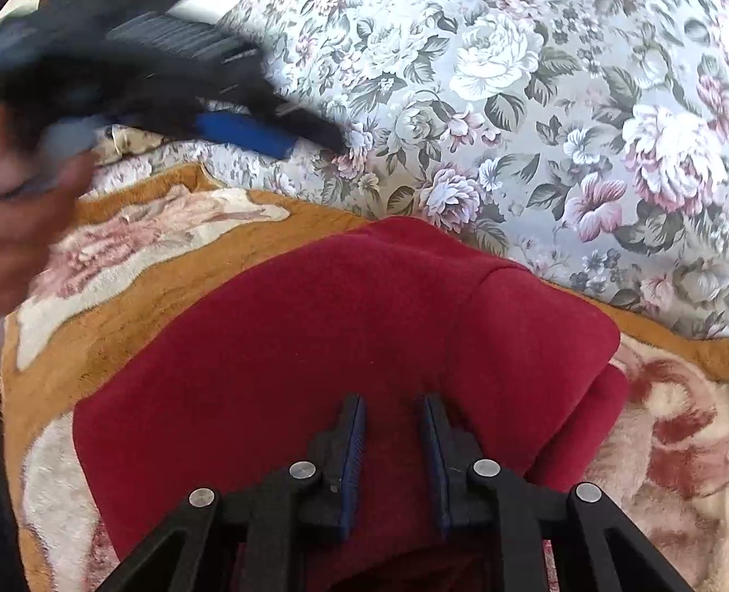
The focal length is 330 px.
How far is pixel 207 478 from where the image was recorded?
0.326 feet

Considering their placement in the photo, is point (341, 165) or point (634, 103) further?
point (341, 165)

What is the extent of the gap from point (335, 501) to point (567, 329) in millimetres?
115

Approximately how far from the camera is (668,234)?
0.661 ft

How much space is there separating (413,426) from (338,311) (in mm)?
64

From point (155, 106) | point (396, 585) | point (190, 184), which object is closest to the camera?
point (396, 585)

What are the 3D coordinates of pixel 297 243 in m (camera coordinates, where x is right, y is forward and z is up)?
(-0.071, 0.344, 0.055)

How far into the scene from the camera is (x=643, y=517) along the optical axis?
3.37 inches

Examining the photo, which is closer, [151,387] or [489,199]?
[151,387]

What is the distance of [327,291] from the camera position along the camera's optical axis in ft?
0.528

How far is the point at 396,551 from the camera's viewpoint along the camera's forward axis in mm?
73

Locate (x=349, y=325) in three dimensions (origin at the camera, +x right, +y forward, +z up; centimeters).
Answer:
(-0.6, 14.7, -1.3)

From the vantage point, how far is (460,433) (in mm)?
90

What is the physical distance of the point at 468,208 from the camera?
12.90 inches

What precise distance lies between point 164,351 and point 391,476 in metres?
0.120

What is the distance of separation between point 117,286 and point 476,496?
0.364m

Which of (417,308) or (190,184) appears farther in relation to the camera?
(190,184)

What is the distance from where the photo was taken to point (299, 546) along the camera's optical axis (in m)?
0.053

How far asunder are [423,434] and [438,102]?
0.364m

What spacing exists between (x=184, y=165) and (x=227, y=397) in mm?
693

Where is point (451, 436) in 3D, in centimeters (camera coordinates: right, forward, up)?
(2.5, 8.7, -4.0)

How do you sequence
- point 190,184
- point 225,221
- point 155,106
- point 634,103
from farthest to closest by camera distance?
point 190,184 > point 225,221 > point 634,103 > point 155,106

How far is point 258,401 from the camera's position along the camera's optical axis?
0.124 m
